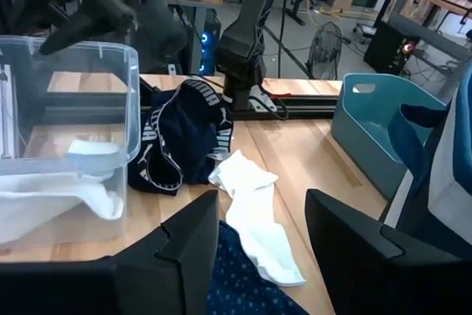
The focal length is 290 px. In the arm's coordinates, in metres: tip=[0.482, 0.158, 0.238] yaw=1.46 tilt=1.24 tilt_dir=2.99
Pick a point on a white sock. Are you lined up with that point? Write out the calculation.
White sock: at (256, 214)
Going straight down, the gripper lands: below the picture
Error right in the picture ~ 0.040 m
Error up in the picture ~ 0.193 m
Picture right, in the arm's axes = (cos(yaw), sin(yaw)) = (cos(1.46), sin(1.46)) = (0.111, 0.994)
Picture up, in the arm's axes = (-sin(yaw), cos(yaw)) = (-0.994, 0.111)
Move = error right * picture right + error up * picture up = 0.040 * (0.111, 0.994) + 0.193 * (-0.994, 0.111) = (-0.187, 0.061) m
Target = tip + move = (0.482, 0.158) + (-0.187, 0.061) = (0.295, 0.219) m
Length of the move = sqrt((-0.187)**2 + 0.061**2) = 0.197 m
Lined up (within 0.02 m)? 0.197 >= 0.02, so no
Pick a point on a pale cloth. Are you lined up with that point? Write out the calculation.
Pale cloth: at (46, 194)
Going straight down, the gripper lands: below the picture
Error right in the picture ~ -0.183 m
Error up in the picture ~ 0.113 m
Picture right, in the arm's axes = (cos(yaw), sin(yaw)) = (cos(1.46), sin(1.46)) = (0.111, 0.994)
Picture up, in the arm's axes = (-sin(yaw), cos(yaw)) = (-0.994, 0.111)
Move = error right * picture right + error up * picture up = -0.183 * (0.111, 0.994) + 0.113 * (-0.994, 0.111) = (-0.133, -0.169) m
Target = tip + move = (0.482, 0.158) + (-0.133, -0.169) = (0.349, -0.011) m
Length of the move = sqrt((-0.133)**2 + (-0.169)**2) = 0.215 m
Lined up (within 0.02 m)? 0.215 >= 0.02, so no
